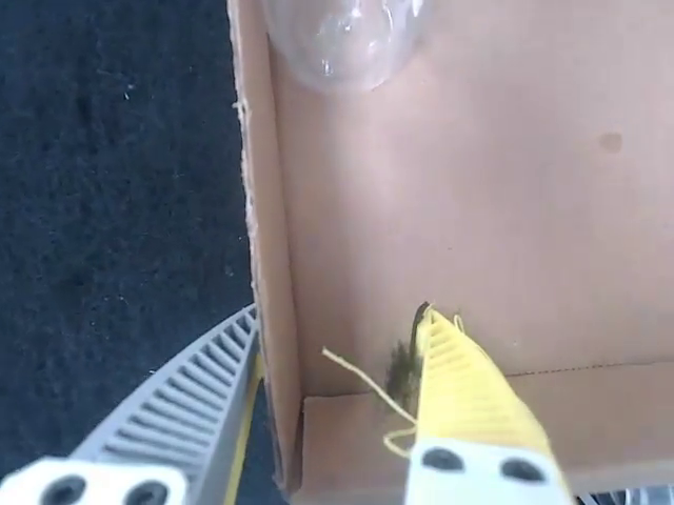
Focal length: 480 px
If you measured straight from pixel <300, 417> to pixel <141, 432> with a ruler, what would you get? In m, please.
0.059 metres
How far do you reckon pixel <176, 119> is from pixel <373, 336>? In m, please.
0.088 metres
Distance of pixel <353, 361> from the lens? In m, please.
0.141 metres
Judging from the image, how far is pixel <522, 482> from pixel <422, 64>? In m, please.
0.117 metres
Give the depth of pixel <373, 336> relative to the camera. In m, please.
0.141 metres
